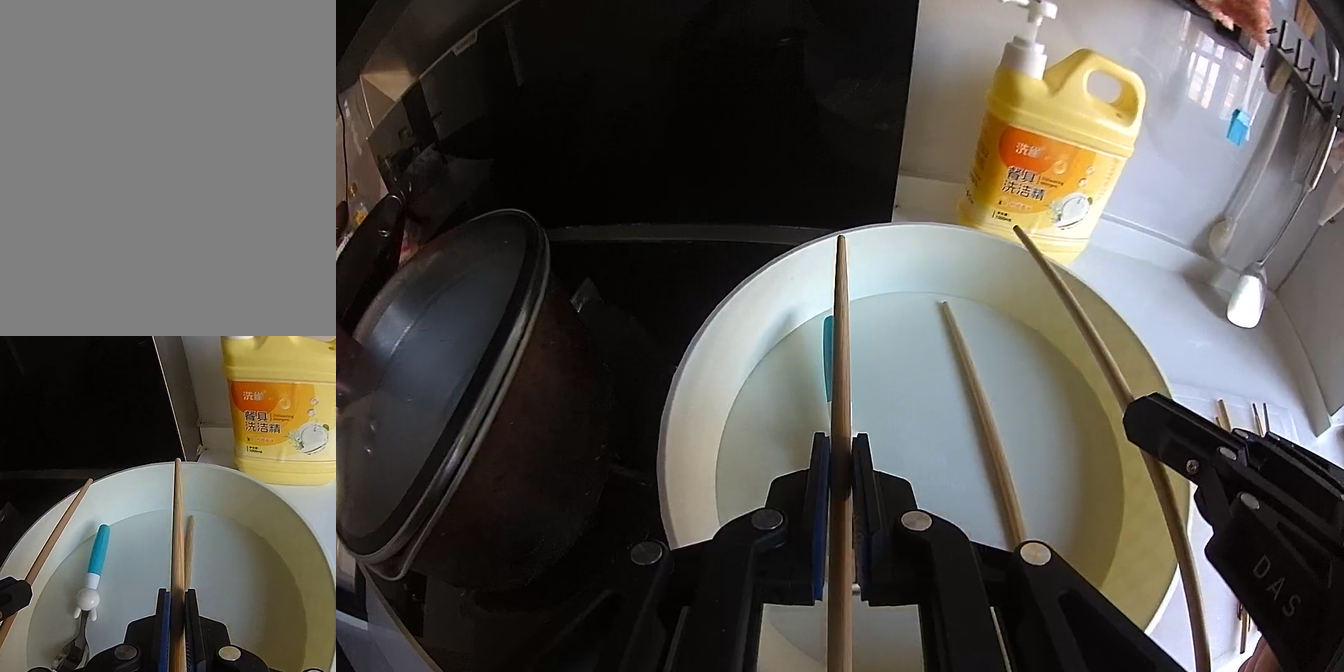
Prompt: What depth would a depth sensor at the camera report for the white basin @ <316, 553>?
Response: Looks like 17.3 centimetres.

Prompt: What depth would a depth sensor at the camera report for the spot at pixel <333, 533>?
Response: Looks like 25.8 centimetres.

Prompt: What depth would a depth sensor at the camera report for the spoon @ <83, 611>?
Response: Looks like 22.9 centimetres.

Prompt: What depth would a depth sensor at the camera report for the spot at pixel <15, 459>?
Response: Looks like 50.8 centimetres.

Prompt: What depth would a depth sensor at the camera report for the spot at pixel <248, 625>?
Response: Looks like 19.6 centimetres.

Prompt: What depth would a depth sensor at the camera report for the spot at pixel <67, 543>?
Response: Looks like 29.0 centimetres.

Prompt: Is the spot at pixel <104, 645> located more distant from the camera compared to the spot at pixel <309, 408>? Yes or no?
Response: No

